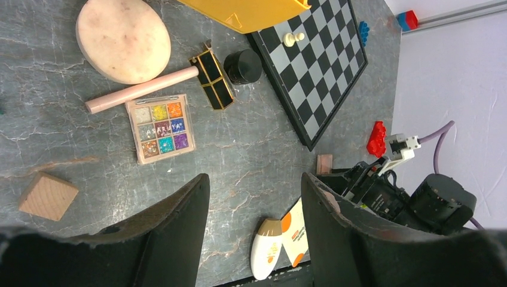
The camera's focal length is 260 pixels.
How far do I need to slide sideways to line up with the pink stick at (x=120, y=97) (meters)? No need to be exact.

left by 0.14

